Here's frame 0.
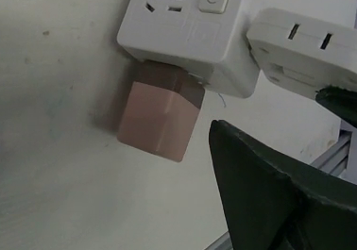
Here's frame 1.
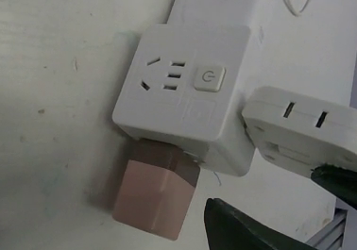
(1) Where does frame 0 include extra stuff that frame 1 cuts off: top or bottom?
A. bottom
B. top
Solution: A.
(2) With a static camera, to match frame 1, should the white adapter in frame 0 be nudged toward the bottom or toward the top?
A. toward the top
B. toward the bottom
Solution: B.
